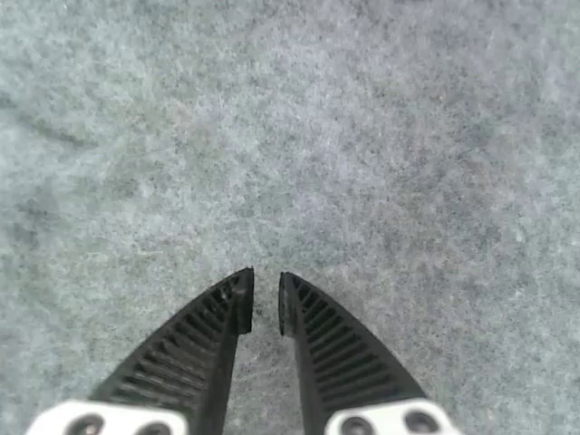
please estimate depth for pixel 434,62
15.5 cm
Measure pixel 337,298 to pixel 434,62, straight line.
9.6 cm
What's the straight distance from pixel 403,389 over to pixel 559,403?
11.5 cm
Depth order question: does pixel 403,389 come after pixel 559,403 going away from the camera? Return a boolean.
false
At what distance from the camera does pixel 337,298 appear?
14.4 cm
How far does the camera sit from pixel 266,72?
14.3 cm
